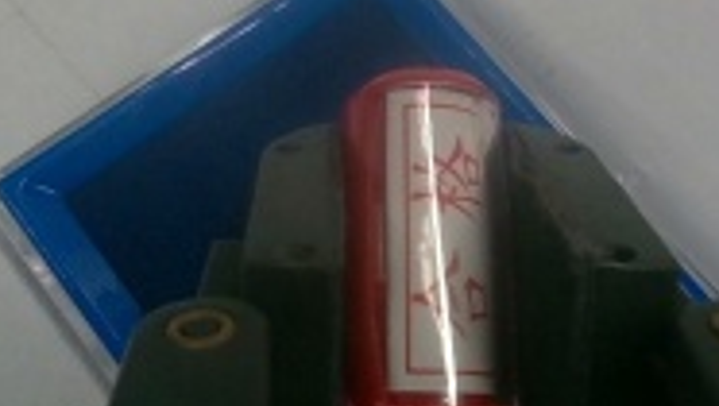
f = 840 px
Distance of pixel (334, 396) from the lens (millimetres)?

approx. 80 mm

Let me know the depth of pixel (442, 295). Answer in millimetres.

approx. 94 mm

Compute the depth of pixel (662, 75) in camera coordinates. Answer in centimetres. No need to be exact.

approx. 17 cm

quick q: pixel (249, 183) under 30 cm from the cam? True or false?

true

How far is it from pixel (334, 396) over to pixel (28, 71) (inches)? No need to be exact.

approx. 4 in

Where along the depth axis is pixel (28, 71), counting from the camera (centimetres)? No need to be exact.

approx. 16 cm

